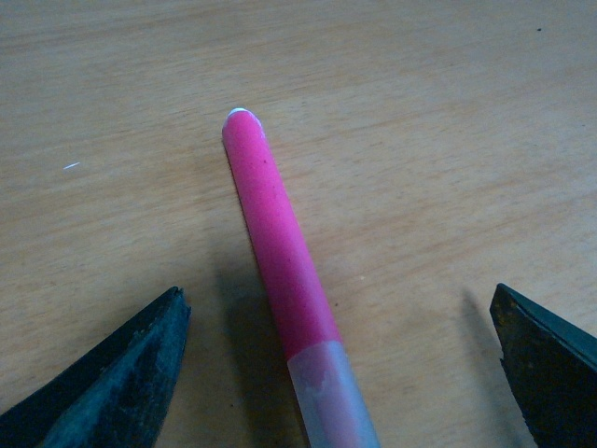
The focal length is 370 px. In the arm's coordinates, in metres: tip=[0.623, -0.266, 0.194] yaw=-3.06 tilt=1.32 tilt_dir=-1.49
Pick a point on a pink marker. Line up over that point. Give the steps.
Pink marker: pixel (279, 243)
Spot straight below the gripper: (331, 307)
Offset right in the picture ≈ -0.016 m
Offset up in the picture ≈ 0.018 m
Picture right, in the arm's axes = (cos(yaw), sin(yaw)) = (cos(-3.06), sin(-3.06)) = (-0.997, -0.082)
Picture up, in the arm's axes = (-sin(yaw), cos(yaw)) = (0.082, -0.997)
Move = offset right * picture right + offset up * picture up = -0.016 * (-0.997, -0.082) + 0.018 * (0.082, -0.997) = (0.017, -0.017) m
Goal = tip + move = (0.623, -0.266) + (0.017, -0.017) = (0.640, -0.283) m
Distance to move = sqrt(0.017^2 + (-0.017)^2) = 0.024 m
Lined up before moving (within 0.02 m)? 0.024 >= 0.02, so no
